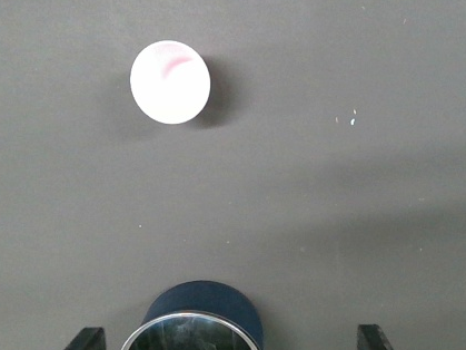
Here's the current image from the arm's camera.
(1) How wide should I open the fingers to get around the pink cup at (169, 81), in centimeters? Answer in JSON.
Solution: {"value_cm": 7.7}
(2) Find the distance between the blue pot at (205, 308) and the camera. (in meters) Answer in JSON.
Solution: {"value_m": 0.488}
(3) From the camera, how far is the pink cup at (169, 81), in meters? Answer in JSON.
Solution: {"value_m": 0.478}
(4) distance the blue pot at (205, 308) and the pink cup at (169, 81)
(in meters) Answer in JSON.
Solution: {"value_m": 0.257}
